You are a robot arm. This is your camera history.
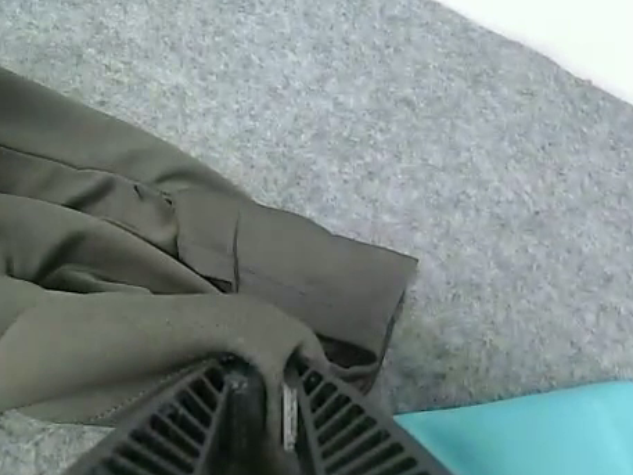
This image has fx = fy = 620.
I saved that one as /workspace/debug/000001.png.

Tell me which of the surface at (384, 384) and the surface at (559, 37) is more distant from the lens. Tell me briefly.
The surface at (559, 37) is further away.
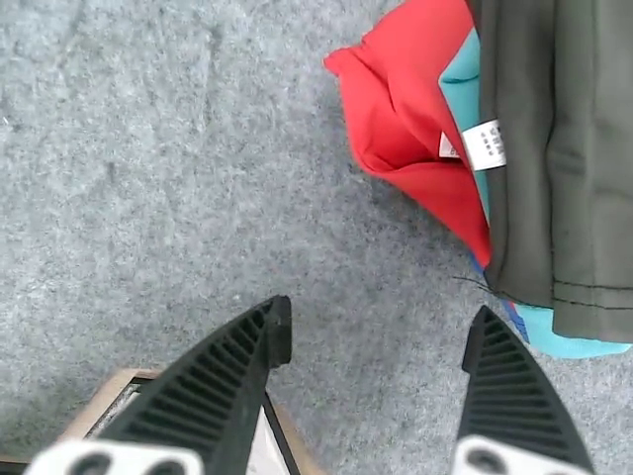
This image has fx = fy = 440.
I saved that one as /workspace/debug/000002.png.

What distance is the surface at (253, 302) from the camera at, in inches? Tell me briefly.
Close to 9.0 inches.
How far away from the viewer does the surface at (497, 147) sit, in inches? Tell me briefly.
It's roughly 5.9 inches from the lens.
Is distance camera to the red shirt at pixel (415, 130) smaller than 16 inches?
yes
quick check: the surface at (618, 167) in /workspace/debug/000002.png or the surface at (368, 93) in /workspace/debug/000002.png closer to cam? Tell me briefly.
The surface at (618, 167) in /workspace/debug/000002.png, by the look of it.
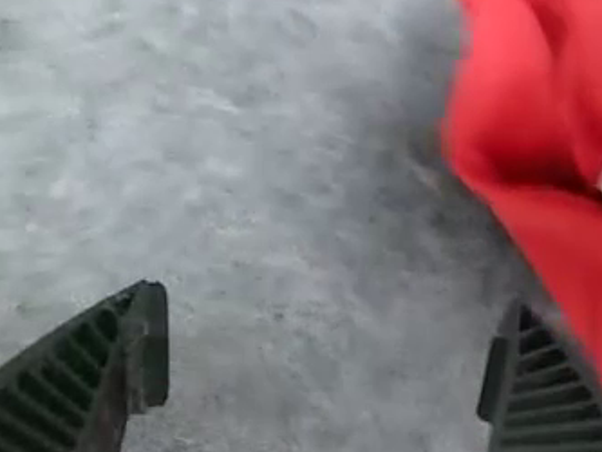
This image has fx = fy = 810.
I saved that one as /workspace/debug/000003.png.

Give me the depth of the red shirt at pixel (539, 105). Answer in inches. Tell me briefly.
Around 7.6 inches.
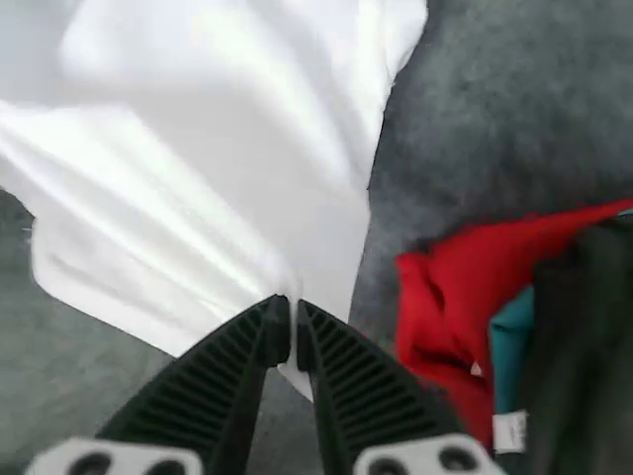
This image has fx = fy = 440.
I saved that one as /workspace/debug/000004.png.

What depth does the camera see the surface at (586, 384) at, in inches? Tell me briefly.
Its depth is about 6.4 inches.
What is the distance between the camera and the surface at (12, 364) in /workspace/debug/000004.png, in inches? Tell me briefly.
That's 9.2 inches.
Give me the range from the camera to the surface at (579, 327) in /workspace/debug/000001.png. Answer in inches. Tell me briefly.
Estimated at 14.8 inches.
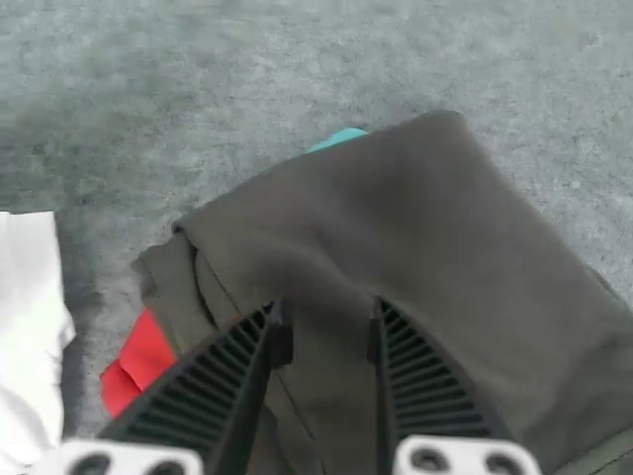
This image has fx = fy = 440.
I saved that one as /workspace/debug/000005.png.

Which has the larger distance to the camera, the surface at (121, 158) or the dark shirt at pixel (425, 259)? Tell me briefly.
That's the surface at (121, 158).
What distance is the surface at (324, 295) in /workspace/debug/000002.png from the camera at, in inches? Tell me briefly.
Approximately 9.2 inches.
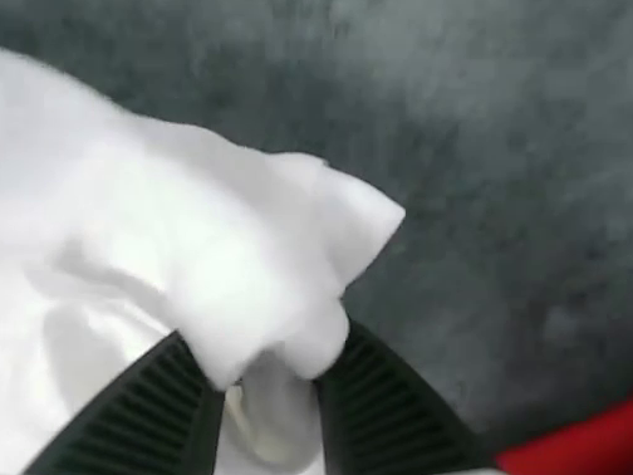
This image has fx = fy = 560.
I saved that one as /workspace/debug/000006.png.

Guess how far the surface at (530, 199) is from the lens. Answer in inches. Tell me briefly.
7.2 inches from the camera.
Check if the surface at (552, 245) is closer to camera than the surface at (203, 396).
no
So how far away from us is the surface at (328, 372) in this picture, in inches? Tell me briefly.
Roughly 4.4 inches from the viewpoint.
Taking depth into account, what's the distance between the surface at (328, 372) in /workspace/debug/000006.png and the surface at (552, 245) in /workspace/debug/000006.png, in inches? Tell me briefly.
roughly 4.2 inches
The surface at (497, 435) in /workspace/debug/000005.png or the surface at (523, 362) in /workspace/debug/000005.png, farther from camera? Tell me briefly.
The surface at (523, 362) in /workspace/debug/000005.png is the farther one.
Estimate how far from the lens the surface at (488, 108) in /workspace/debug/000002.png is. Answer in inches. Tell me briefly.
Depth: 6.0 inches.
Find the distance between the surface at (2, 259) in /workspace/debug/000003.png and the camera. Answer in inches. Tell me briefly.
Its depth is about 8.2 inches.
